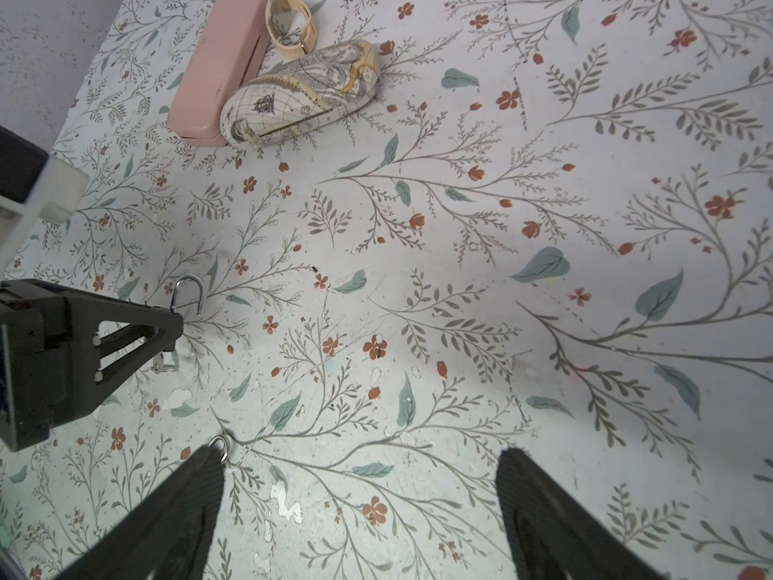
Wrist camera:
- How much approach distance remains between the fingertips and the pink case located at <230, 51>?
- approx. 33.7 centimeters
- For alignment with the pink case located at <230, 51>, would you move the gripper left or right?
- left
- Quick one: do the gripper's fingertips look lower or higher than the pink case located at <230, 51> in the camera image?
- lower
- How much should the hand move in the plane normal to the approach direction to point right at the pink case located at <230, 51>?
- left: 13.0 centimeters, up: 13.6 centimeters
